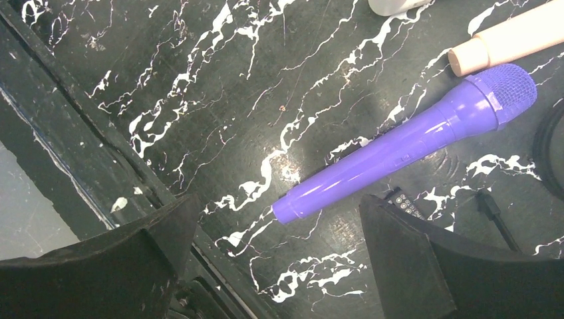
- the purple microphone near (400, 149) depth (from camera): 24.1cm
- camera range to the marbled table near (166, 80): 32.2cm
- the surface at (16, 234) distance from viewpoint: 40.1cm
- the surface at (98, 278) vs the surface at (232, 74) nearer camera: the surface at (98, 278)
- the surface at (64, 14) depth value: 34.3cm
